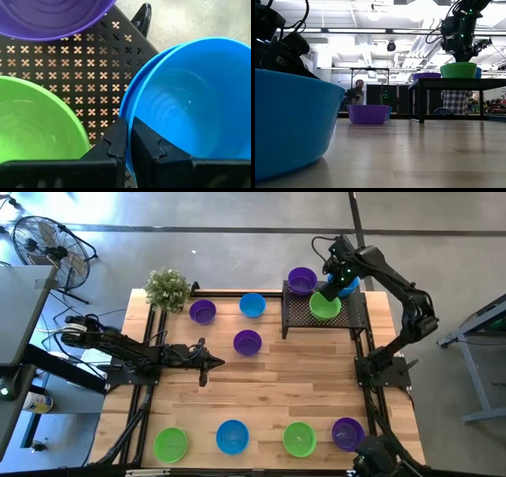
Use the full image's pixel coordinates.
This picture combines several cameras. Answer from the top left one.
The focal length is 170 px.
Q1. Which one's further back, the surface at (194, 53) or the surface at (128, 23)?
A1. The surface at (128, 23).

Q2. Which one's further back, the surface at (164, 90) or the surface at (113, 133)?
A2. The surface at (164, 90).

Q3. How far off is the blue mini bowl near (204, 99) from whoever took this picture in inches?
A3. 6.1 inches.

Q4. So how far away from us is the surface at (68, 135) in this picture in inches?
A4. 5.3 inches.

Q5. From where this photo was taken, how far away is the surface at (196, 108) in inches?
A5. 6.1 inches.

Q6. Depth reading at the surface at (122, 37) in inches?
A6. 6.0 inches.

